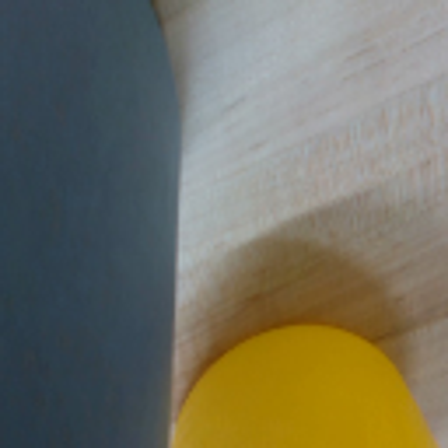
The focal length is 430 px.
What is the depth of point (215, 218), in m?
0.120
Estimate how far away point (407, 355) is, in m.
0.147
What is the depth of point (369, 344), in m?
0.140
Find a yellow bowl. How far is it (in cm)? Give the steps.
Location: (302, 390)
Endpoints: (194, 386), (404, 386)
Apparent span = 404 - 194 = 210 px
Real span ≈ 6.4 cm
Distance from the camera = focal length * real span / apparent span = 430 * 6.4 / 210 = 13.1 cm
